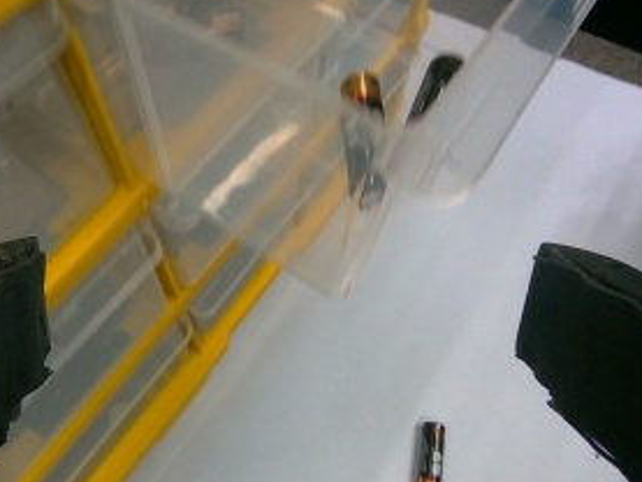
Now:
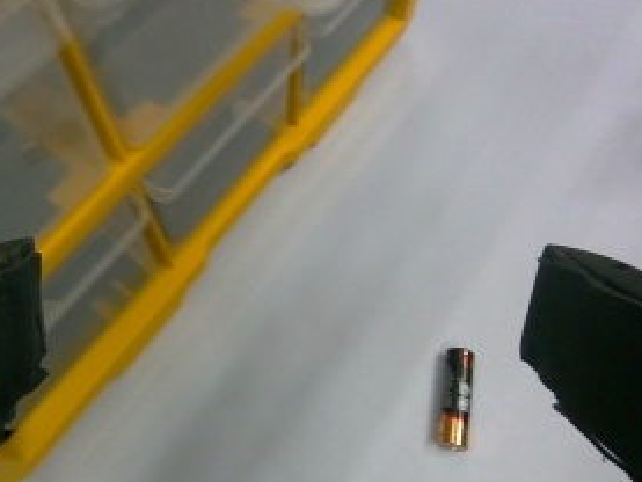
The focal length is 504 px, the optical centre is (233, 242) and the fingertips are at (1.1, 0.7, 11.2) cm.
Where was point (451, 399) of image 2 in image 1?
[426, 465]
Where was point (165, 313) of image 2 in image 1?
[193, 389]
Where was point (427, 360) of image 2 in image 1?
[408, 430]
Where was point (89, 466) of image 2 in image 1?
out of view
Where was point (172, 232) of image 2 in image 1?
[201, 323]
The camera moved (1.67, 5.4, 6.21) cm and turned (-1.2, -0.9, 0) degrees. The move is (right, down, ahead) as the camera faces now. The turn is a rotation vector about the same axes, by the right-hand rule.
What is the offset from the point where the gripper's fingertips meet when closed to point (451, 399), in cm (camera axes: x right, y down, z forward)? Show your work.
In image 1: (426, 465)
Lens distortion: small
With the camera's turn undone = (426, 465) rotated by (1.2, 0.9, 0) degrees = (433, 454)
Disparity in y = 454 - 399 = 55 px
Pixels from centre = 454 - 242 = 212 px
Depth = (focal length * move down - pixels from centre * move ahead) / disparity = (504 * 5.4 - 212 * 6.21) / 55 = (2721.6 - 1316.52) / 55 = 1405.08 / 55 = 25.5 cm
Right of the camera = (x - centre x) * depth / focal length = (451 - 233) * 25.5 / 504 = 11.0 cm
Down from the camera = (y - centre y) * depth / focal length = (399 - 242) * 25.5 / 504 = 7.9 cm
Offset = (right, down, depth) - fingertips = (11.0, 7.9, 25.5) - (1.1, 0.7, 11.2) = (9.9, 7.2, 14.3) cm
Would the fingertips close on that exact spot? no
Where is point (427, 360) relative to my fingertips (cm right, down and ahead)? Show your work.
In image 1: (408, 430)
Lens distortion: small
With the camera's turn undone = (408, 430) rotated by (1.2, 0.9, 0) degrees = (416, 419)
Disparity in y = 419 - 360 = 59 px
Pixels from centre = 419 - 242 = 177 px
Depth = (focal length * move down - pixels from centre * move ahead) / disparity = (504 * 5.4 - 177 * 6.21) / 59 = (2721.6 - 1099.17) / 59 = 1622.43 / 59 = 27.5 cm
Right of the camera = (x - centre x) * depth / focal length = (427 - 233) * 27.5 / 504 = 10.6 cm
Down from the camera = (y - centre y) * depth / focal length = (360 - 242) * 27.5 / 504 = 6.4 cm
Offset = (right, down, depth) - fingertips = (10.6, 6.4, 27.5) - (1.1, 0.7, 11.2) = (9.5, 5.7, 16.3) cm
Would the fingertips close on that exact spot? no
